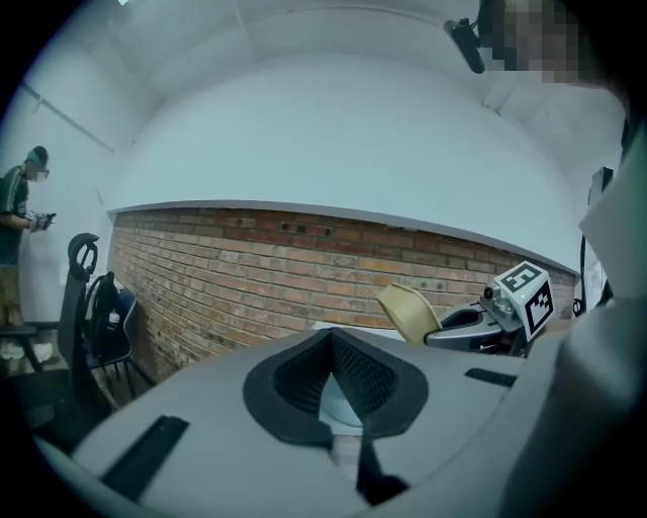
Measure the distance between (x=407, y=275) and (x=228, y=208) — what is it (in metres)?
0.94

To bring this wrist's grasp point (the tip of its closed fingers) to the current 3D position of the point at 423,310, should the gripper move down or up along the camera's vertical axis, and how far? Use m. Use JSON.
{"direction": "down", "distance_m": 0.021}

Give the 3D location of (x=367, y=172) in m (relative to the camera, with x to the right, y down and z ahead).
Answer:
(0.162, -0.330, 0.540)

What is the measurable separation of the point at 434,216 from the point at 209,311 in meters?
1.11

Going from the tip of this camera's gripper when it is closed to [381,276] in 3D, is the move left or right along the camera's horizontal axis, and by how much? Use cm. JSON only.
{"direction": "right", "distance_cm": 22.8}

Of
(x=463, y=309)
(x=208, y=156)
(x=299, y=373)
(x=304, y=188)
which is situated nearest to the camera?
(x=299, y=373)

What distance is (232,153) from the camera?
0.60 metres

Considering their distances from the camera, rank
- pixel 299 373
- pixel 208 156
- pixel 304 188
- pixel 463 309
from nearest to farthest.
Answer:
pixel 299 373 < pixel 463 309 < pixel 304 188 < pixel 208 156

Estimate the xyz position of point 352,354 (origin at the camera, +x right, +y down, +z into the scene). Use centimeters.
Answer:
(1.6, 5.8, 8.1)

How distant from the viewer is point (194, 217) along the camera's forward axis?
2.392 ft

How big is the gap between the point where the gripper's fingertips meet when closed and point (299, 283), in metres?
0.55

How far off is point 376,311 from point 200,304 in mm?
875

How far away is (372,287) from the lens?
619 millimetres

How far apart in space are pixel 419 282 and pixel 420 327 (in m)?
0.51

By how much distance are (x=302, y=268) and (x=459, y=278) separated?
2.449ft

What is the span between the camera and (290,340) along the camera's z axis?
0.292 feet

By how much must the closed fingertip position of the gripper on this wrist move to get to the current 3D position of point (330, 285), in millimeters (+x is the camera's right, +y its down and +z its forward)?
(9, 67, 521)

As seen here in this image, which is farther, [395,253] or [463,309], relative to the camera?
[395,253]

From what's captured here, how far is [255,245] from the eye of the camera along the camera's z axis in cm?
67.7

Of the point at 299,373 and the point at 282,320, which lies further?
the point at 282,320

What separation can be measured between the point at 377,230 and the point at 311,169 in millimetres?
377

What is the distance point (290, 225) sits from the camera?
0.68 meters

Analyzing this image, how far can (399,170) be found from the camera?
1.757 feet

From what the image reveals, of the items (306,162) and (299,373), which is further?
(306,162)

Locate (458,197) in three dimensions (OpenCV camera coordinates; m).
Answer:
(0.566, -0.254, 0.508)

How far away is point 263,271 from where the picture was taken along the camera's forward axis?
65.7 centimetres

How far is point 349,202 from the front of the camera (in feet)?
1.73
